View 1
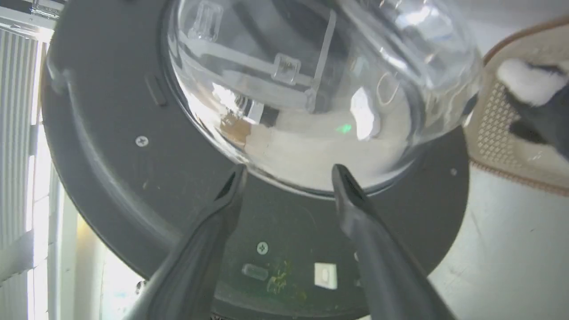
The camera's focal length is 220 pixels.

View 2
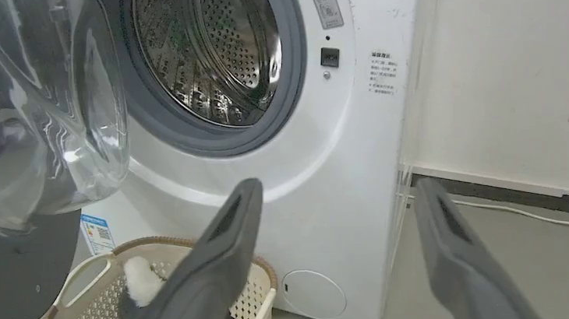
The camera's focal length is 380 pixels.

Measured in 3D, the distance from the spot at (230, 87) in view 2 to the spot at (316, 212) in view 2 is 452 millimetres.
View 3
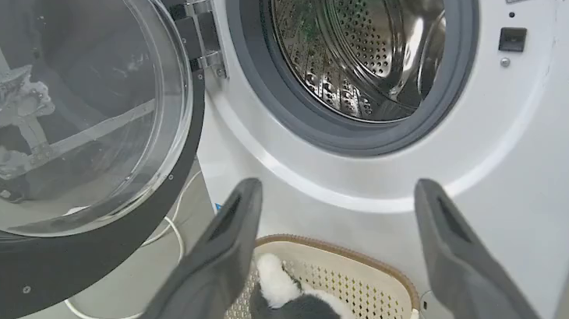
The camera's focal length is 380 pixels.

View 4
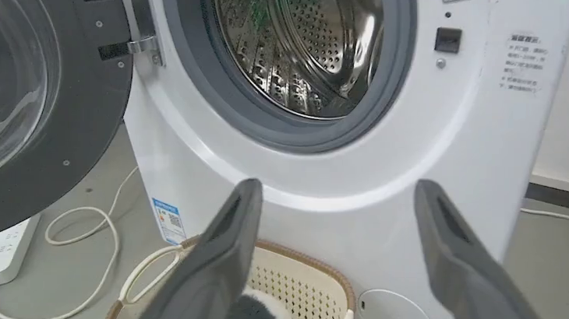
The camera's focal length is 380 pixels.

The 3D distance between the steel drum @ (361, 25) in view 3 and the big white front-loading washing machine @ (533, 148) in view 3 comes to 498 millimetres.
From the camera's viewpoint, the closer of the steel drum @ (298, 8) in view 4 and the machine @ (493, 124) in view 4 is the machine.
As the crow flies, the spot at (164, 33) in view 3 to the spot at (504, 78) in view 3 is 421 millimetres.
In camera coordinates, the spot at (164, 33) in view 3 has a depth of 528 millimetres.
